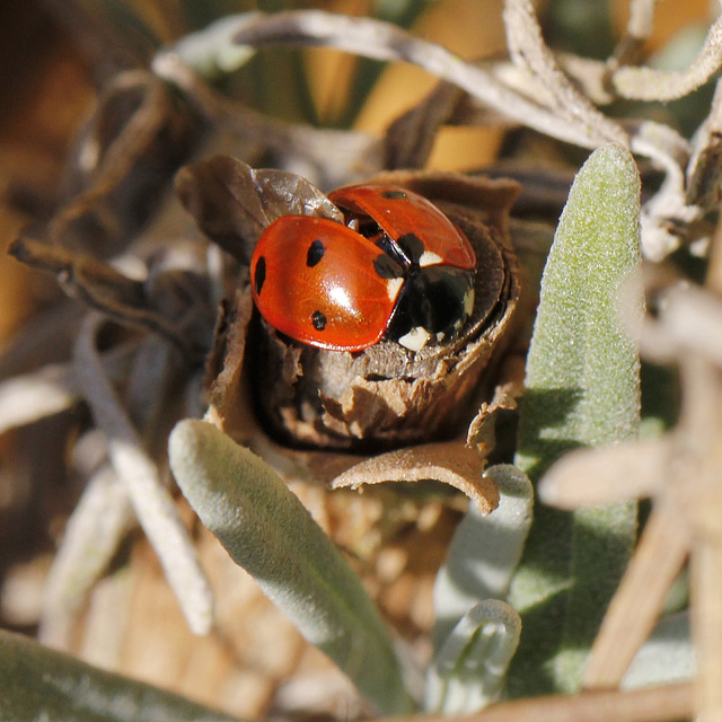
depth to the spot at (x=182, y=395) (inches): 2
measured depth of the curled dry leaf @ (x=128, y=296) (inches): 2
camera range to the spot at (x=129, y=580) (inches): 2
